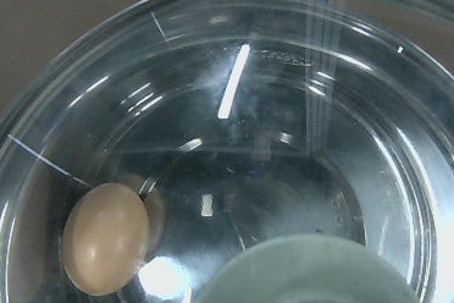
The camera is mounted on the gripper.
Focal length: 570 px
The width across the egg near (104, 248) works out to 4.3 cm.
